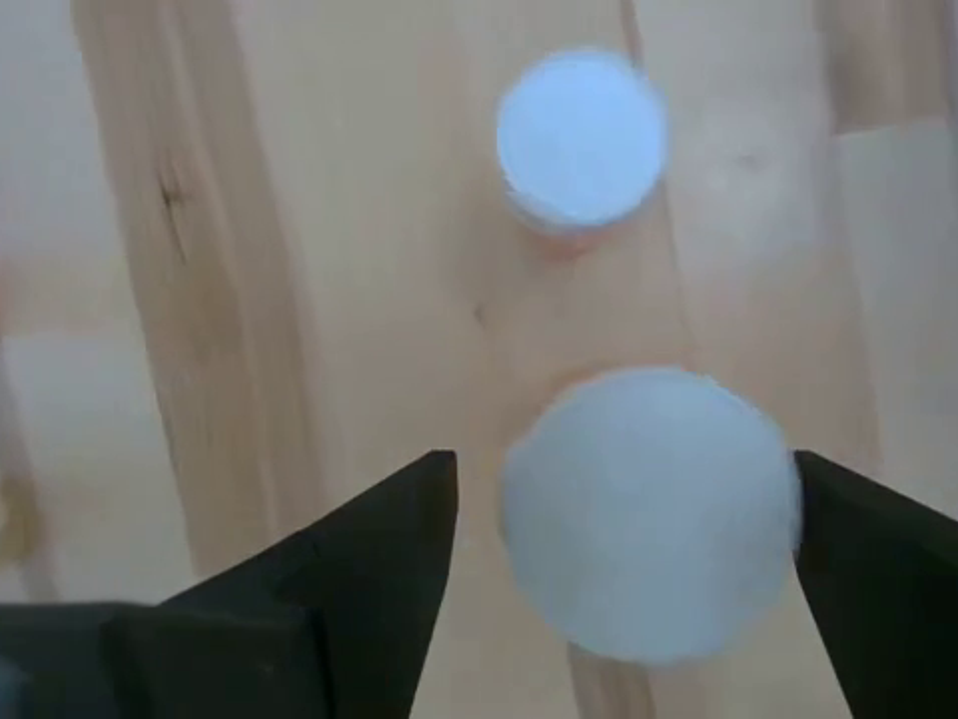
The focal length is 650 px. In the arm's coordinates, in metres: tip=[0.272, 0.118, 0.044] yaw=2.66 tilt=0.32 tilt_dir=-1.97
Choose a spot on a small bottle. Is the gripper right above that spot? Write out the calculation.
Small bottle: pixel (581, 136)
Going straight down, the gripper lands at: (611, 473)
Gap right in the picture ~ -0.006 m
Gap up in the picture ~ 0.054 m
Picture right, in the arm's axes = (cos(yaw), sin(yaw)) = (cos(2.66), sin(2.66)) = (-0.886, 0.463)
Picture up, in the arm's axes = (-sin(yaw), cos(yaw)) = (-0.463, -0.886)
Move = gap right * picture right + gap up * picture up = -0.006 * (-0.886, 0.463) + 0.054 * (-0.463, -0.886) = (-0.020, -0.051) m
Target = tip + move = (0.272, 0.118) + (-0.020, -0.051) = (0.252, 0.067) m
Length of the move = sqrt((-0.020)**2 + (-0.051)**2) = 0.055 m
Lined up (within 0.02 m)? 0.055 >= 0.02, so no
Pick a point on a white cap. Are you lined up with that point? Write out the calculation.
White cap: pixel (649, 512)
Going straight down, the gripper lands at: (611, 473)
Gap right in the picture ~ 0.005 m
Gap up in the picture ~ -0.004 m
Picture right, in the arm's axes = (cos(yaw), sin(yaw)) = (cos(2.66), sin(2.66)) = (-0.886, 0.463)
Picture up, in the arm's axes = (-sin(yaw), cos(yaw)) = (-0.463, -0.886)
Move = gap right * picture right + gap up * picture up = 0.005 * (-0.886, 0.463) + (-0.004) * (-0.463, -0.886) = (-0.003, 0.006) m
Target = tip + move = (0.272, 0.118) + (-0.003, 0.006) = (0.269, 0.124) m
Length of the move = sqrt((-0.003)**2 + 0.006**2) = 0.007 m
Lined up (within 0.02 m)? 0.007 < 0.02, so yes
